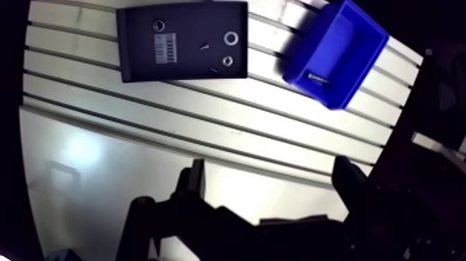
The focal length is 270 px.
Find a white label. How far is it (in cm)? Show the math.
Position in the image: (164, 40)
Edge pixels: (154, 49), (176, 47)
Span in pixels = √((176 − 154)² + (49 − 47)²) = 22 px
Real span ≈ 3.7 cm
Depth = focal length × real span / span in pixels = 270 × 3.7 / 22 = 45.4 cm
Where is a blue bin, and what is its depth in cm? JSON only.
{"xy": [342, 46], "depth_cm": 43.0}
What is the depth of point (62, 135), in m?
0.48
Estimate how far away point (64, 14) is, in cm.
38.7
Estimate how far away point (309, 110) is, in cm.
48.2
